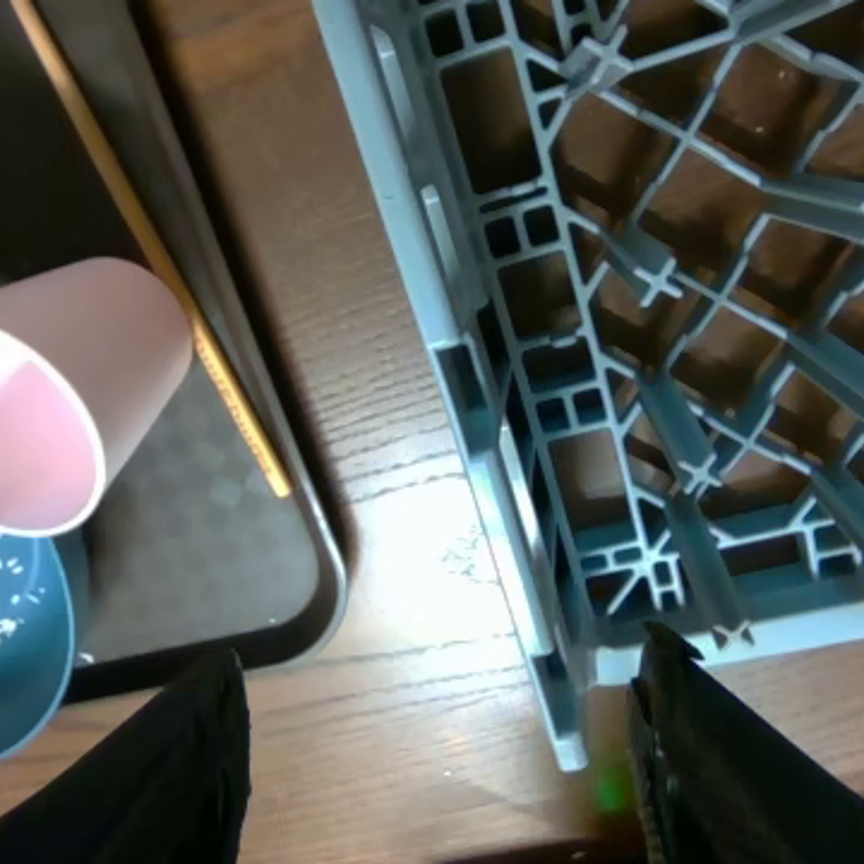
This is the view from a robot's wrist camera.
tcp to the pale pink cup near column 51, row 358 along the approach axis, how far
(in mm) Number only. 138
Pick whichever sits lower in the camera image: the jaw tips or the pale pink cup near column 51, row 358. the jaw tips
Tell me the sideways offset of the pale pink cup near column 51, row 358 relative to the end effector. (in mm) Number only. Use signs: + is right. -108
